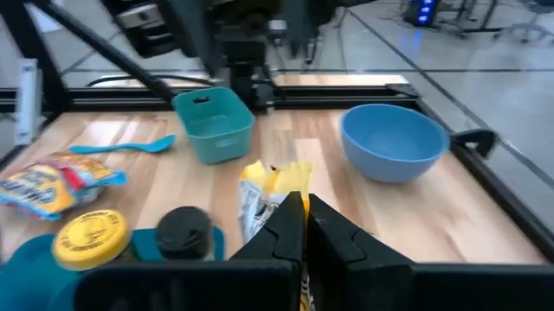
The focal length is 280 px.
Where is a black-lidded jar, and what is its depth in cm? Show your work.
Pixel: (183, 229)
Edge pixels: (156, 233), (211, 233)
Size in pixels = 211 - 156 = 55 px
Real size ~ 4.3 cm
Distance = focal length * real size / size in pixels = 280 * 4.3 / 55 = 21.9 cm
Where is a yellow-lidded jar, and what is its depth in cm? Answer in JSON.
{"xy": [93, 238], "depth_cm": 21.0}
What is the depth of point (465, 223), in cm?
36.7
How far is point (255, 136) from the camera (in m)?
0.513
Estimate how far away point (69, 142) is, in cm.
48.4
